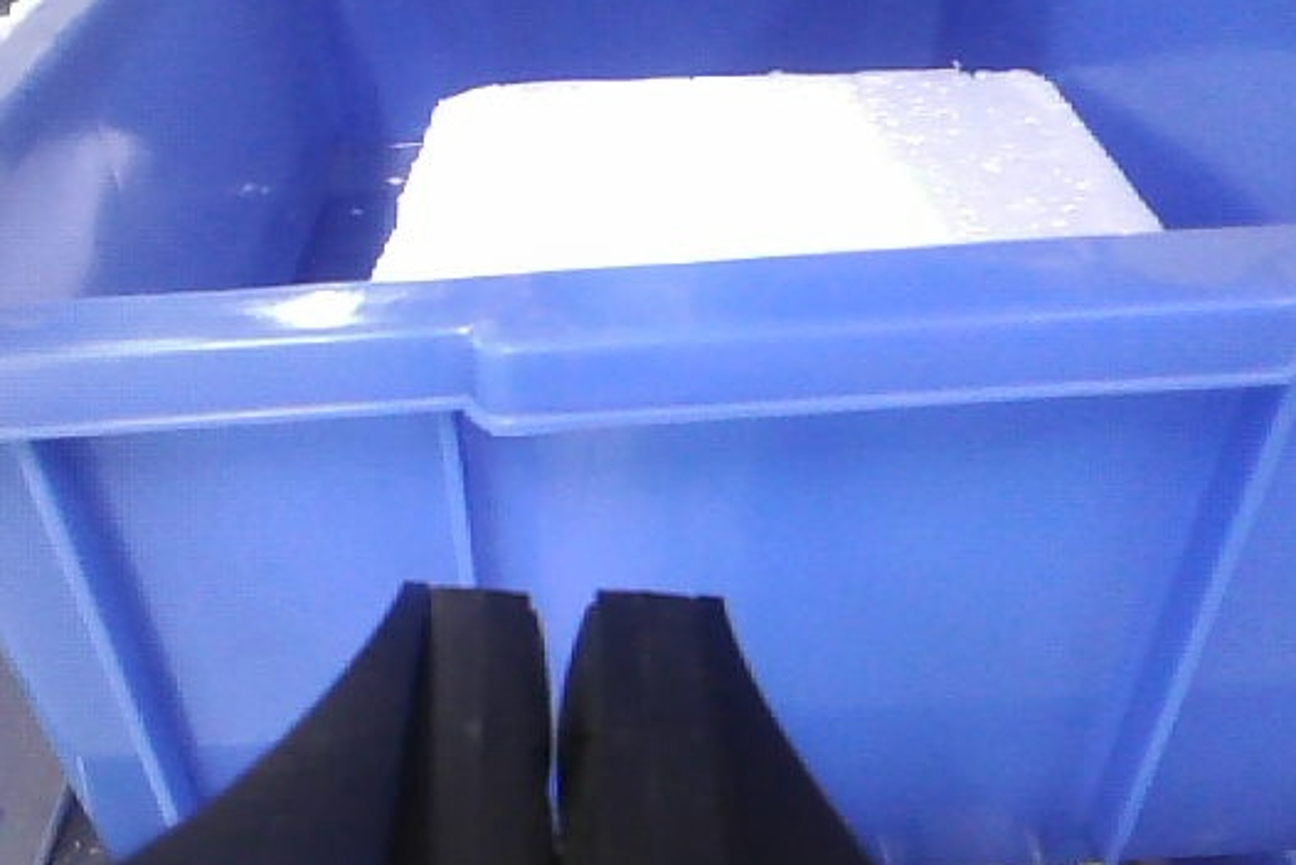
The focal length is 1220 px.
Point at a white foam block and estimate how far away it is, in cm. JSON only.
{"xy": [750, 166], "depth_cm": 43.2}
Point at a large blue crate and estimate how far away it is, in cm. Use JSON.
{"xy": [750, 489], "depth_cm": 21.2}
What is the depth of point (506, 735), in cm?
9.6
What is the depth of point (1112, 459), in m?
0.210
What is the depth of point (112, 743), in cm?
25.7
